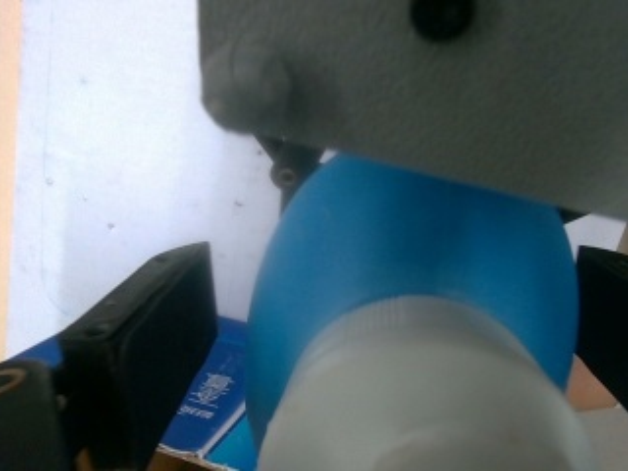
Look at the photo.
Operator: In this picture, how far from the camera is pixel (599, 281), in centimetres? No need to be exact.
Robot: 8
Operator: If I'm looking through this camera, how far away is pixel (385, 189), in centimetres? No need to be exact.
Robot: 7
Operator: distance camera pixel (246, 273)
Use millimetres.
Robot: 371
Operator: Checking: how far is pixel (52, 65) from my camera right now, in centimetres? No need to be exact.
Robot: 37
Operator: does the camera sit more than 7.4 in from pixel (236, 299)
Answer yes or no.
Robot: yes
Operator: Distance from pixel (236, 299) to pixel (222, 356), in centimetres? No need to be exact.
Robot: 6
